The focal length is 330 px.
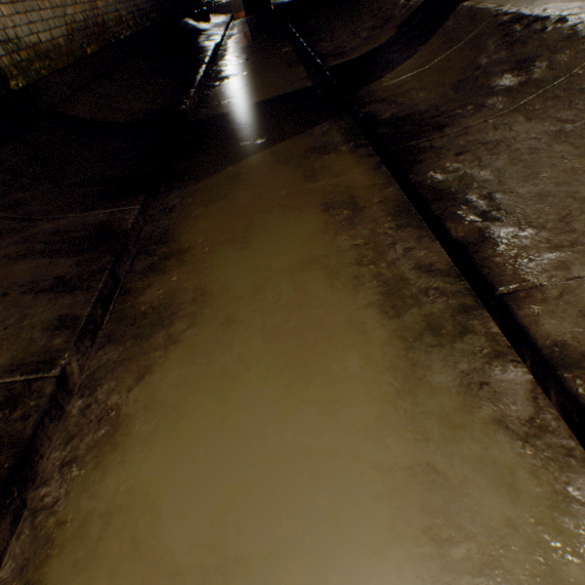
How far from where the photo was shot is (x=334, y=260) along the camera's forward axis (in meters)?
1.60

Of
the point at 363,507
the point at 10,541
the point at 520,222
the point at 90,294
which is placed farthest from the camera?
the point at 90,294

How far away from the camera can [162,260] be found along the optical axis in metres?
1.86

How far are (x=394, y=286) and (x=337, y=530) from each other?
90cm

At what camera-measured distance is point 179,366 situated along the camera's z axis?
1.33m

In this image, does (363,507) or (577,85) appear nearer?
(363,507)

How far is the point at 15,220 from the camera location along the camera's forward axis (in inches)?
81.5

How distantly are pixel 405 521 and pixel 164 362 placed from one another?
100cm

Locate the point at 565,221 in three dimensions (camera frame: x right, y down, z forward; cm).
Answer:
(106, -28, 130)

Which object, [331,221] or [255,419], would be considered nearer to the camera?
[255,419]

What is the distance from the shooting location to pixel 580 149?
1.52 metres

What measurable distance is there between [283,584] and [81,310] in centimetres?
131

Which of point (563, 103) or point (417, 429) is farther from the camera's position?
point (563, 103)

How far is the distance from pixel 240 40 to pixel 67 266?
847cm

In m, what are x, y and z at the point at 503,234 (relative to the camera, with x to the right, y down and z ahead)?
(0.84, -0.24, 1.33)

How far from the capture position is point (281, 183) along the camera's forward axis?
224 centimetres

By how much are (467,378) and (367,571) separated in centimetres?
62

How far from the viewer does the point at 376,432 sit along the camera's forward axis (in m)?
1.03

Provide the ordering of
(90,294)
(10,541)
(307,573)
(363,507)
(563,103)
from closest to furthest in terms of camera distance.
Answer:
(307,573)
(363,507)
(10,541)
(90,294)
(563,103)

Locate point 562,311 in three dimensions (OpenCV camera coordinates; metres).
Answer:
(0.84, 0.06, 1.05)

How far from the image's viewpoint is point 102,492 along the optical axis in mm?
1048

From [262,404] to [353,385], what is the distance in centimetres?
32

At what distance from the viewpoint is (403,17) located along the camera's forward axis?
3.81 meters
